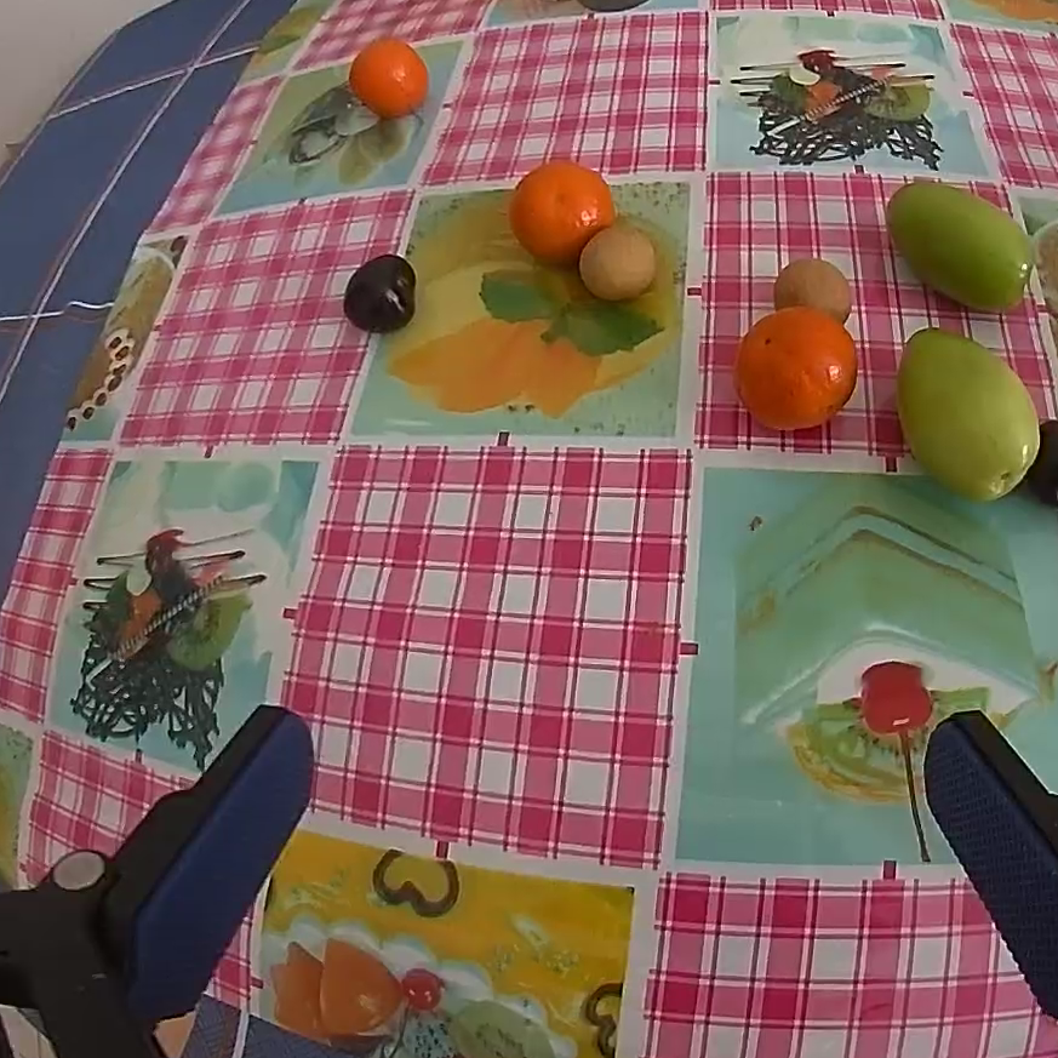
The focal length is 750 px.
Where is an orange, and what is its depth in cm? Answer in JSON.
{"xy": [799, 355], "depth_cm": 20.3}
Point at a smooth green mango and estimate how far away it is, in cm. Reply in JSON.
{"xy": [961, 245], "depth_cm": 21.1}
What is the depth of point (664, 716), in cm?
19.7
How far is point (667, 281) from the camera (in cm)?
25.7
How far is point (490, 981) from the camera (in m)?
0.172
